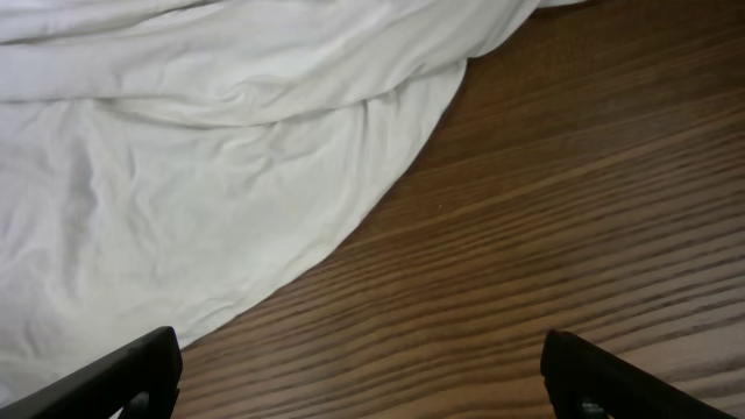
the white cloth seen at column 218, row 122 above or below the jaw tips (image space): above
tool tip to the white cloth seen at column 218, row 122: 20.4 cm
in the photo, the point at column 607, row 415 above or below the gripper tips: below
